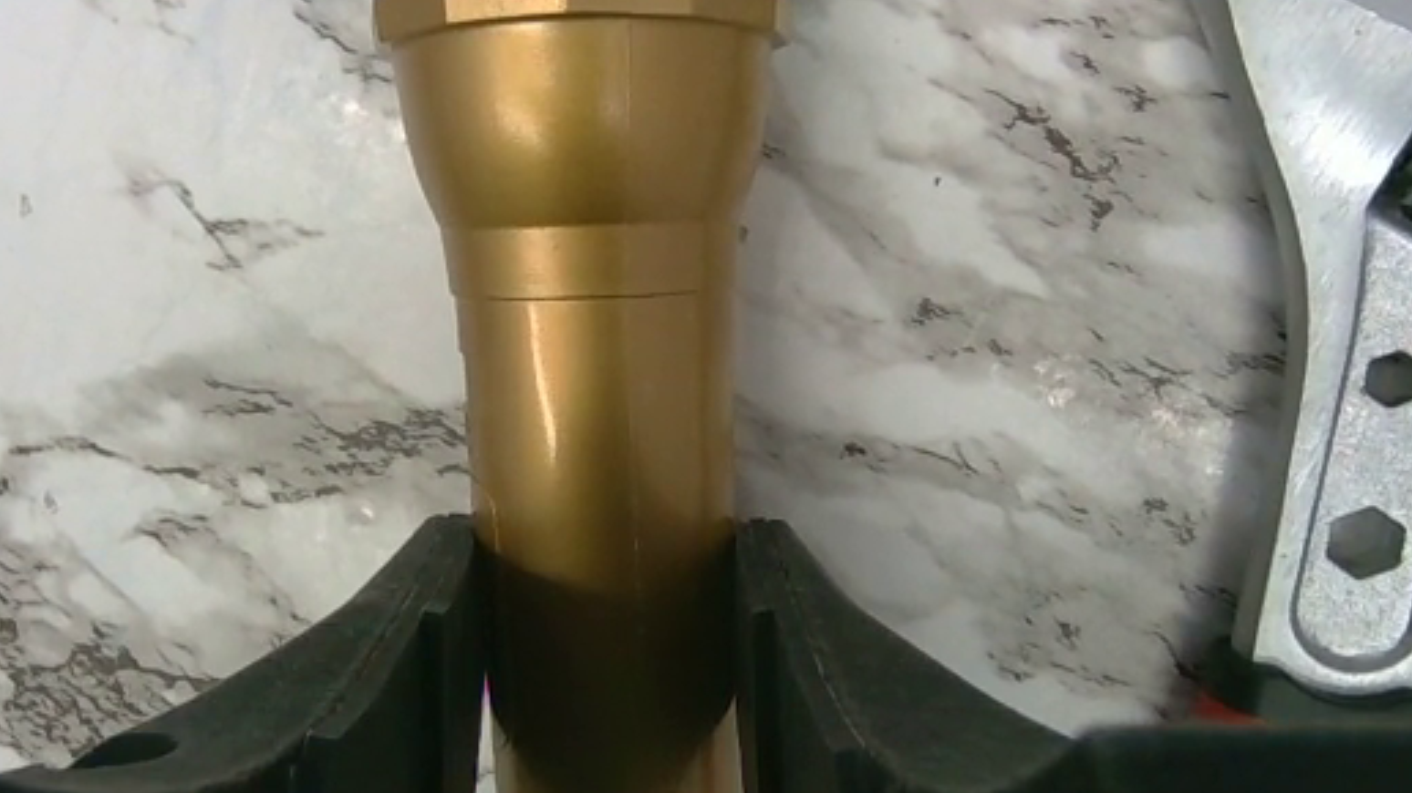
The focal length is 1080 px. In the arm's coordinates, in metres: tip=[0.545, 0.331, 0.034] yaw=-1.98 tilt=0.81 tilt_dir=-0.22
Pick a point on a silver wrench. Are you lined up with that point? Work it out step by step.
Silver wrench: pixel (1380, 288)
Spot straight below the gripper: (617, 544)
Gap right in the picture ≈ 0.095 m
Gap up in the picture ≈ 0.034 m
Picture right, in the arm's axes = (cos(yaw), sin(yaw)) = (cos(-1.98), sin(-1.98)) = (-0.398, -0.917)
Picture up, in the arm's axes = (-sin(yaw), cos(yaw)) = (0.917, -0.398)
Move = gap right · picture right + gap up · picture up = 0.095 · (-0.398, -0.917) + 0.034 · (0.917, -0.398) = (-0.007, -0.101) m
Target = tip + move = (0.545, 0.331) + (-0.007, -0.101) = (0.538, 0.230) m
Distance to move = √((-0.007)² + (-0.101)²) = 0.101 m
Lined up (within 0.02 m)? 0.101 ≥ 0.02, so no
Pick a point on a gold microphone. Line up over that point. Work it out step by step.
Gold microphone: pixel (595, 427)
Spot straight below the gripper: (617, 544)
Gap right in the picture ≈ 0.004 m
Gap up in the picture ≈ 0.019 m
Picture right, in the arm's axes = (cos(yaw), sin(yaw)) = (cos(-1.98), sin(-1.98)) = (-0.398, -0.917)
Picture up, in the arm's axes = (-sin(yaw), cos(yaw)) = (0.917, -0.398)
Move = gap right · picture right + gap up · picture up = 0.004 · (-0.398, -0.917) + 0.019 · (0.917, -0.398) = (0.016, -0.011) m
Target = tip + move = (0.545, 0.331) + (0.016, -0.011) = (0.561, 0.320) m
Distance to move = √(0.016² + (-0.011)²) = 0.019 m
Lined up already (within 0.02 m)? 0.019 < 0.02, so yes
